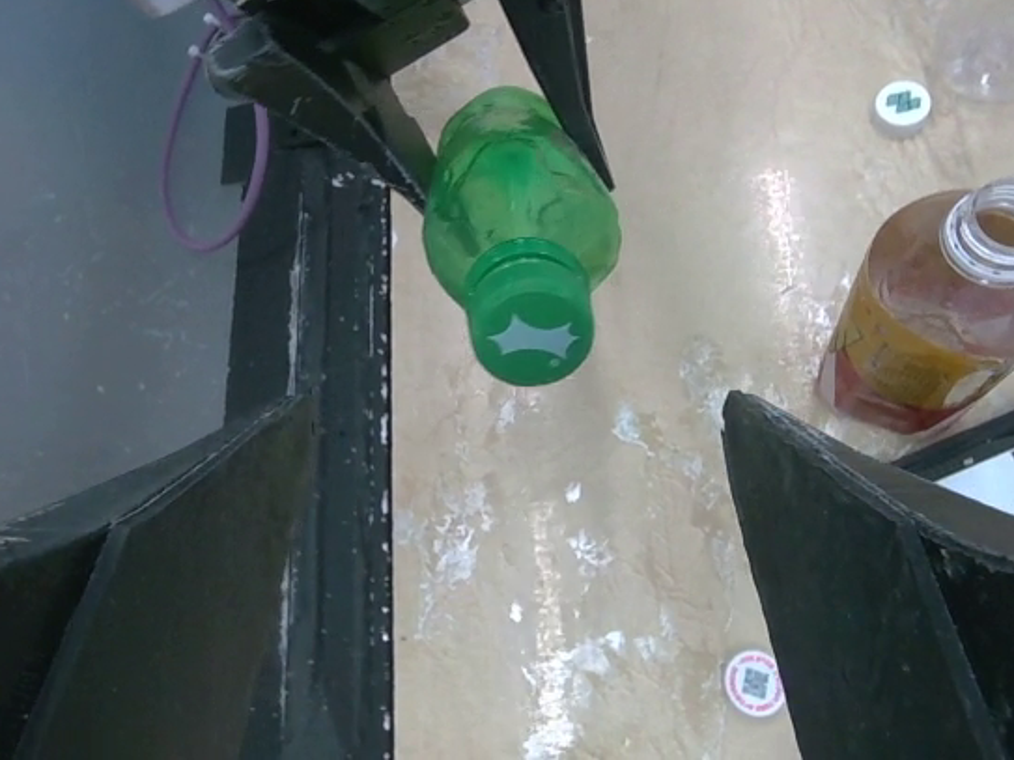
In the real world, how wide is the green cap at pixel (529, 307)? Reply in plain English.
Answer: I'd say 2.8 centimetres.
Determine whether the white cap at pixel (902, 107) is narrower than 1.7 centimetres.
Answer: No.
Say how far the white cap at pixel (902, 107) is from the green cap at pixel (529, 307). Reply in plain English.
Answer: roughly 34.2 centimetres
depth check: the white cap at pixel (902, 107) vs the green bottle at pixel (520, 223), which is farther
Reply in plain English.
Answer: The more distant is the white cap.
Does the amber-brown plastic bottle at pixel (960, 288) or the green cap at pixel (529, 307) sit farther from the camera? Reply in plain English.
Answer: It's the amber-brown plastic bottle.
